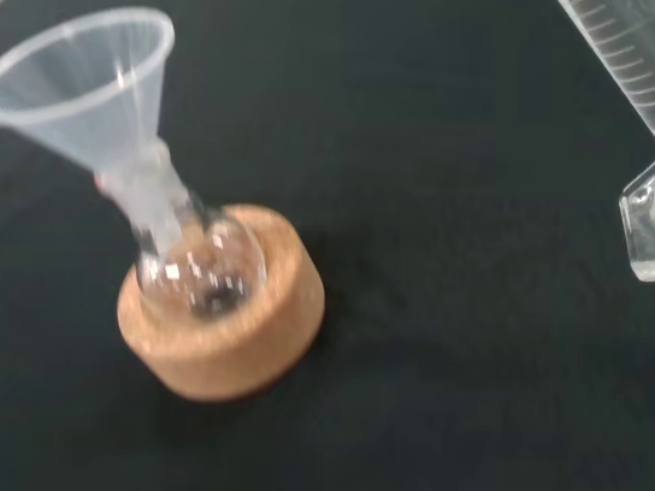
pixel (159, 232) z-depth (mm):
268
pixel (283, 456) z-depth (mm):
263
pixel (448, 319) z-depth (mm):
279
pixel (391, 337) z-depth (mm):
282
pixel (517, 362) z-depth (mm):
258
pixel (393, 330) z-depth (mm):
284
